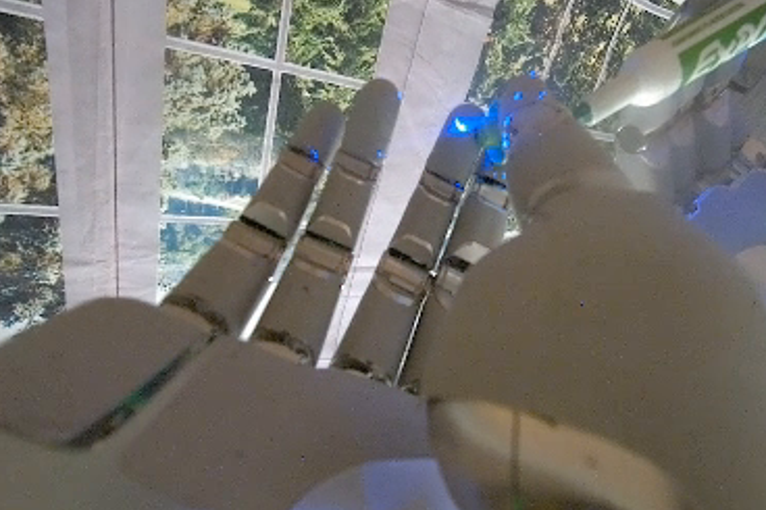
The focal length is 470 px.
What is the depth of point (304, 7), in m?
0.507
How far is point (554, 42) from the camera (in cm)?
67.5
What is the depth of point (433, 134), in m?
0.666
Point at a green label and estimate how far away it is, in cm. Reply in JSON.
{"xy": [754, 23], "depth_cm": 15.0}
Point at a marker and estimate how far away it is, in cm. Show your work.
Pixel: (667, 63)
Edge pixels: (719, 7), (744, 50)
Size in pixels = √((744 - 719)² + (50 - 7)²) = 50 px
True size ≈ 1.5 cm
Distance = focal length × true size / size in pixels = 470 × 1.5 / 50 = 14.1 cm
